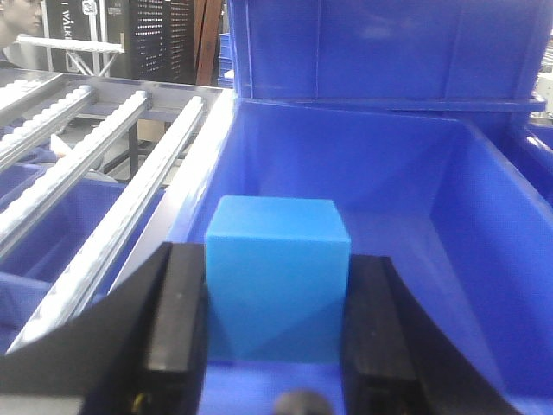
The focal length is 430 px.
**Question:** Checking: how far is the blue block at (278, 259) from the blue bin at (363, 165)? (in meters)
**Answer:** Around 0.582 m, point to point.

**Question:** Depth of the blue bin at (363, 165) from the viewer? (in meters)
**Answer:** The blue bin at (363, 165) sits about 0.662 m away.

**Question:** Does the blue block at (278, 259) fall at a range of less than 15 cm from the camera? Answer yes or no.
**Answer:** Yes

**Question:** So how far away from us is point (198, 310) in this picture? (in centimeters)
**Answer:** Looks like 9.2 cm.

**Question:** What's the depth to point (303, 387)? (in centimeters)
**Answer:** That's 20.9 cm.

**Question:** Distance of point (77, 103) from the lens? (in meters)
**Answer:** It's roughly 1.026 m from the lens.

